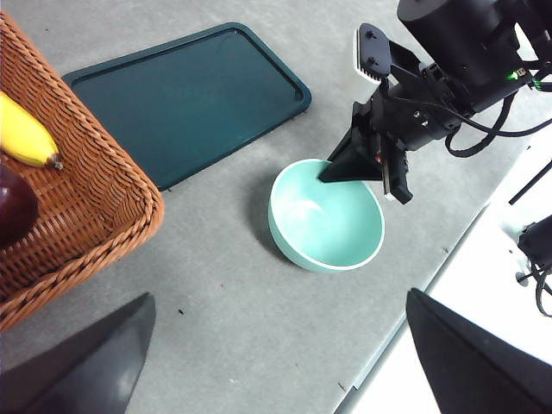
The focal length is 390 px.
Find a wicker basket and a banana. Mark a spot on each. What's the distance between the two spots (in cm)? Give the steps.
Wicker basket: pixel (100, 204), depth ≈ 34.6 cm
Banana: pixel (26, 140), depth ≈ 31.7 cm
Offset in the image plane ≈ 6.9 cm
Depth offset = 34.6 - 31.7 = 2.9 cm
Total distance = √(offset in the image plane² + depth offset²) = √(6.9² + 2.9²) = 7.5 cm
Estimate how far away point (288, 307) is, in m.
0.376
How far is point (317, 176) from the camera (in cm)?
41.8
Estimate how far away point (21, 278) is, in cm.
30.4
